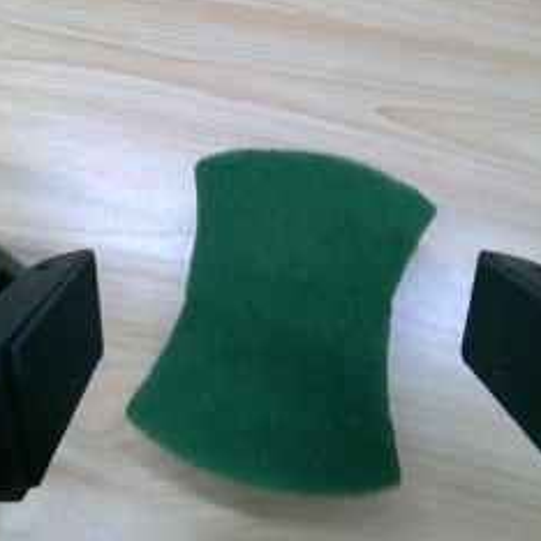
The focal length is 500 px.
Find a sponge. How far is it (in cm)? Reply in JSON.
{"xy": [292, 317], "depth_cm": 14.3}
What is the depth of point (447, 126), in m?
0.19
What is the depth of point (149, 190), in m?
0.19
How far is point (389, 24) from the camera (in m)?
0.21
